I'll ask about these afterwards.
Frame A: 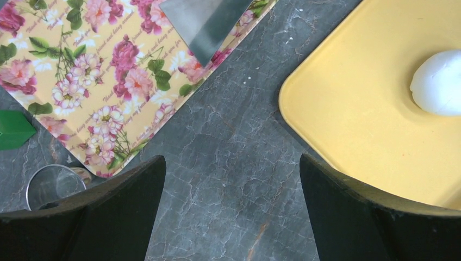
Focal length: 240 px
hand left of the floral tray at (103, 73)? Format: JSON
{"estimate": false}

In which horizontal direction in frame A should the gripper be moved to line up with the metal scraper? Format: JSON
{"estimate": "left"}

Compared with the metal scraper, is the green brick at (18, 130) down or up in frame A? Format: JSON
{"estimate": "down"}

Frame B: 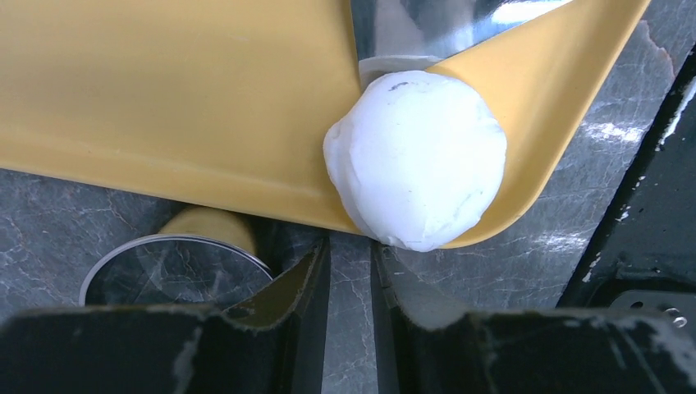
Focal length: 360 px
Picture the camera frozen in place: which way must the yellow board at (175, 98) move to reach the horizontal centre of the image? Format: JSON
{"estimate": "right"}

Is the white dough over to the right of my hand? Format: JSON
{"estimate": true}

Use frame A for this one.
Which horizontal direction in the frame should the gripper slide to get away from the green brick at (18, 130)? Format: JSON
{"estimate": "right"}

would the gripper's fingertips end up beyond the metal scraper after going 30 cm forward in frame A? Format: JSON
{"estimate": true}

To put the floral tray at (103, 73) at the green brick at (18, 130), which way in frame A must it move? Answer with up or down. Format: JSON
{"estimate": "down"}

